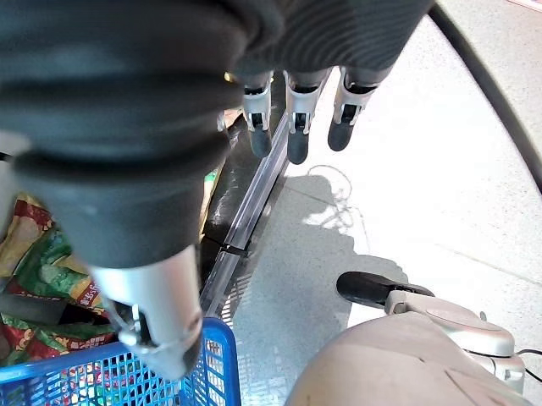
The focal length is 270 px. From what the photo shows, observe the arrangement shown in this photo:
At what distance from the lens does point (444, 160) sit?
589 millimetres

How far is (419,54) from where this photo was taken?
0.626 m

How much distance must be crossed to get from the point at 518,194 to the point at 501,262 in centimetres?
14.7

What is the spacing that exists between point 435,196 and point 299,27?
0.641 metres

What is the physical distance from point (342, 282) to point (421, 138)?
1.211 feet

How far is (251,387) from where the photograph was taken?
643 millimetres

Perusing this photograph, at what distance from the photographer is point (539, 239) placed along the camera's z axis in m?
0.532

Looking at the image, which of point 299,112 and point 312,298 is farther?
point 312,298

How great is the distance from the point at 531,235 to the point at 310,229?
0.441 meters

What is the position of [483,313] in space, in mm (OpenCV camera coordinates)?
(456, 198, 542)

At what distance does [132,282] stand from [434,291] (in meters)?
0.661

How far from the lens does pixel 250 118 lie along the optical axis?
17.0 centimetres

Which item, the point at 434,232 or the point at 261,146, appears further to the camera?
the point at 434,232

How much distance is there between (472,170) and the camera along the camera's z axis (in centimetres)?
57.4

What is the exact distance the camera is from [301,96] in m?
0.149

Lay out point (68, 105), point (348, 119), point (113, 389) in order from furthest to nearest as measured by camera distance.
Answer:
point (113, 389), point (348, 119), point (68, 105)

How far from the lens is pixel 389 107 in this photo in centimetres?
62.8

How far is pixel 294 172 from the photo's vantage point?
26.38 inches

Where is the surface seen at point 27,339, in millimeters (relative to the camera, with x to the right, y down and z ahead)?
(-372, 200, 429)

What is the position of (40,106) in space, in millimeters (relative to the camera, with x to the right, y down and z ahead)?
(-34, -17, 42)

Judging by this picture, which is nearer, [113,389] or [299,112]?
[299,112]

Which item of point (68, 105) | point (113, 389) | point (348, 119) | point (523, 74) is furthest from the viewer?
point (523, 74)

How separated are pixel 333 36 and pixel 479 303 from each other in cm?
68.2
